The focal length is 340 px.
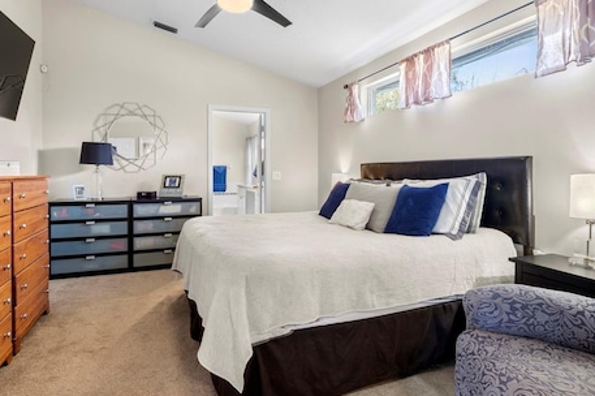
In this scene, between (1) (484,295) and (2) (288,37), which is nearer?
(1) (484,295)

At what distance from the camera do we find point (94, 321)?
270 cm

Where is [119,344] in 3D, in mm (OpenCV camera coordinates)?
(-1224, 992, 2348)

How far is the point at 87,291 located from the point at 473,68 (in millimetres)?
4129

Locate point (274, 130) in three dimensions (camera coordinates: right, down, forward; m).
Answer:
(-0.37, -1.04, 5.16)

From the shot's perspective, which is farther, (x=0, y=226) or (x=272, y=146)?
(x=272, y=146)

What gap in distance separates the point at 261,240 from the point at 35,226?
172 centimetres

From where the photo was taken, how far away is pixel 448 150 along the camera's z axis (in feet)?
10.0

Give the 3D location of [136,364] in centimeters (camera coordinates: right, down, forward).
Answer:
(-99, 101, 211)

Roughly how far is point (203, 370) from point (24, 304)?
1311 millimetres

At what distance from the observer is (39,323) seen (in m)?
2.62

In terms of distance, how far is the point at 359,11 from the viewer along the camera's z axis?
310 cm

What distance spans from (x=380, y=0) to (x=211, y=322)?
2863 millimetres

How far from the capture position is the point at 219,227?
2682 millimetres

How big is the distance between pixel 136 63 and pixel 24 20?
1235 millimetres

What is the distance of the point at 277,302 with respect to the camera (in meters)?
1.63

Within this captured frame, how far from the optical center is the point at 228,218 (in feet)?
10.2

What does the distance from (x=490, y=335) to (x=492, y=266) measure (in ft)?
3.11

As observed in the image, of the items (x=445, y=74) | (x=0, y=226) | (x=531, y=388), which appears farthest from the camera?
(x=445, y=74)

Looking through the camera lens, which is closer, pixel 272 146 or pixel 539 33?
pixel 539 33

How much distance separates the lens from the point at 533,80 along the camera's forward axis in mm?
2389

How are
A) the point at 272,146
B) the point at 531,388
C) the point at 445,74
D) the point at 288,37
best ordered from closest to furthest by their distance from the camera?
the point at 531,388 < the point at 445,74 < the point at 288,37 < the point at 272,146

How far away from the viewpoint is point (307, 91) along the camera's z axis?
5.31 m
